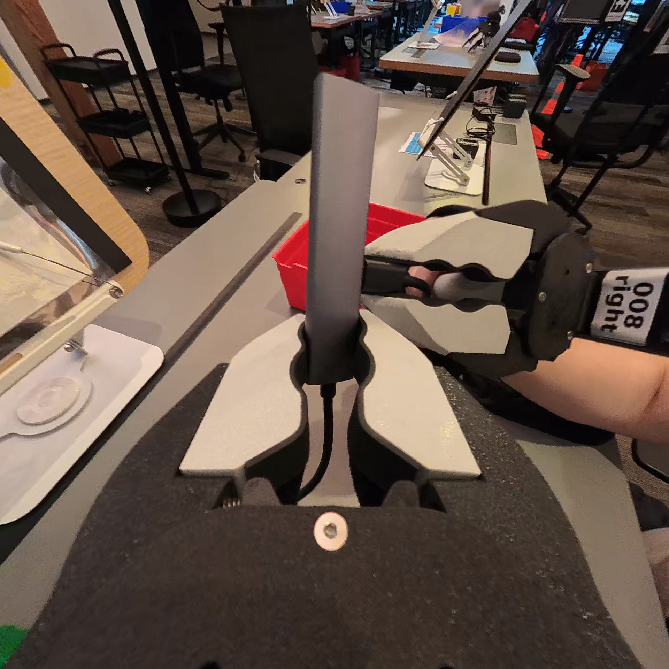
(1) What's the additional depth of point (568, 8) compared with point (667, 31)?
Solution: 72.5 cm
(2) What depth would a depth sensor at the camera report for point (661, 239)?
Solution: 191.9 cm
(3) How much is the distance from point (667, 31) to point (661, 239)?
Solution: 146.9 cm
(4) how far point (343, 18) from point (622, 385)
Solution: 484.1 cm
(5) Check whether the distance from the camera to point (343, 18) exceeds 200 cm. (Y/N)
Solution: Y
(6) Depth to point (622, 385), please.
Solution: 29.9 cm
